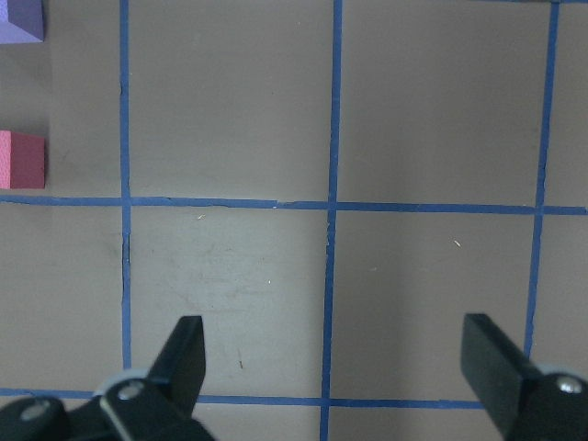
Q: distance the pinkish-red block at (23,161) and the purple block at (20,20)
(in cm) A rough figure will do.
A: 15cm
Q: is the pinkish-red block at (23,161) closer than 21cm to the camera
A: no
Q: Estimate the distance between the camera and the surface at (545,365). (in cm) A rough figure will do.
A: 51cm
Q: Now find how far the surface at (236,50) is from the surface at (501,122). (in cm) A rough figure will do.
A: 31cm
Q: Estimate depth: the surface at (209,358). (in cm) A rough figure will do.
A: 52cm
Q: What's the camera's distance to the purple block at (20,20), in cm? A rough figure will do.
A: 45cm
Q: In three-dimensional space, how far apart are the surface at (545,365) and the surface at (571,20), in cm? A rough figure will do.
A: 40cm
